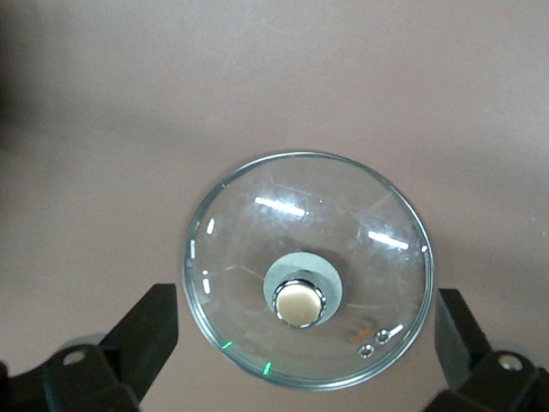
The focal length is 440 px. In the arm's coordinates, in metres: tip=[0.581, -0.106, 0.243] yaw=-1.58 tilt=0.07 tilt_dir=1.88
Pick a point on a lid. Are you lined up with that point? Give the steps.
Lid: pixel (309, 209)
Where the gripper would land: (340, 183)
Error right in the image ≈ -0.031 m
Error up in the image ≈ -0.024 m
Image right, in the arm's axes = (cos(yaw), sin(yaw)) = (cos(-1.58), sin(-1.58)) = (-0.009, -1.000)
Image up, in the arm's axes = (-sin(yaw), cos(yaw)) = (1.000, -0.009)
Move = error right × image right + error up × image up = -0.031 × (-0.009, -1.000) + (-0.024) × (1.000, -0.009) = (-0.024, 0.031) m
Goal = tip + move = (0.581, -0.106) + (-0.024, 0.031) = (0.557, -0.075) m
Distance to move = √((-0.024)² + 0.031²) = 0.039 m
Lined up (within 0.02 m)? 0.039 ≥ 0.02, so no
